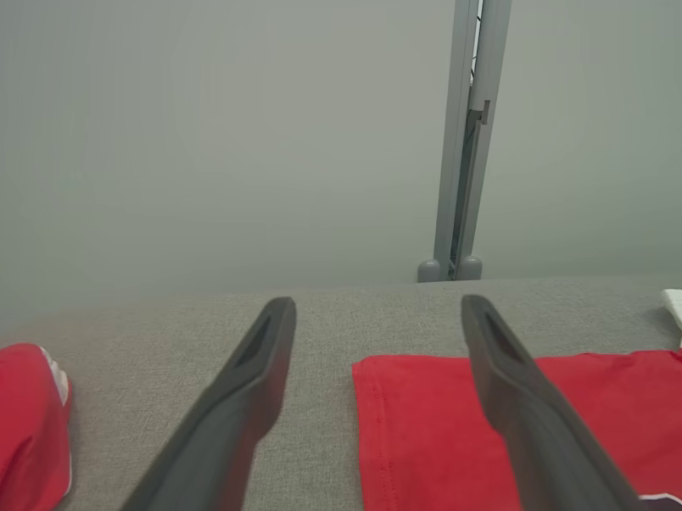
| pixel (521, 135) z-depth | 630 millimeters |
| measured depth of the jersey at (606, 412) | 256 millimeters |
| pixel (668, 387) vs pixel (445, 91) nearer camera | Pixel (668, 387) |
